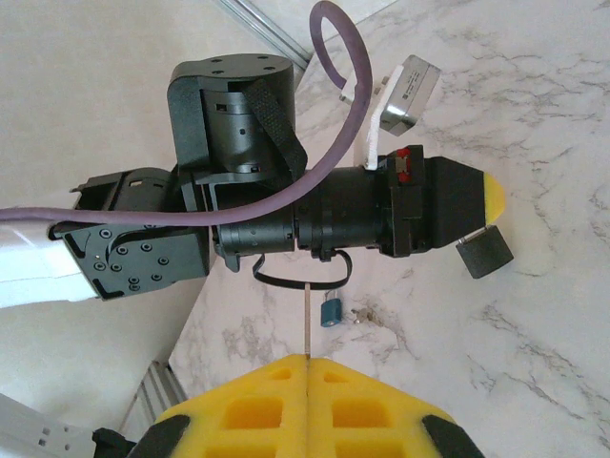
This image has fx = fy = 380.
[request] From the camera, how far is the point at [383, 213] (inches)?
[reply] Roughly 9.3 inches.
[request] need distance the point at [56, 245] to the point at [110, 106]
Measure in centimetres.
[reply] Roughly 56.1 centimetres.
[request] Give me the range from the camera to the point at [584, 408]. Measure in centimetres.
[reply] Roughly 20.7 centimetres.
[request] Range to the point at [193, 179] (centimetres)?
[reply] Roughly 20.5 centimetres.
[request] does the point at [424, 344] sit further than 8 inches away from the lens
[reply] Yes.
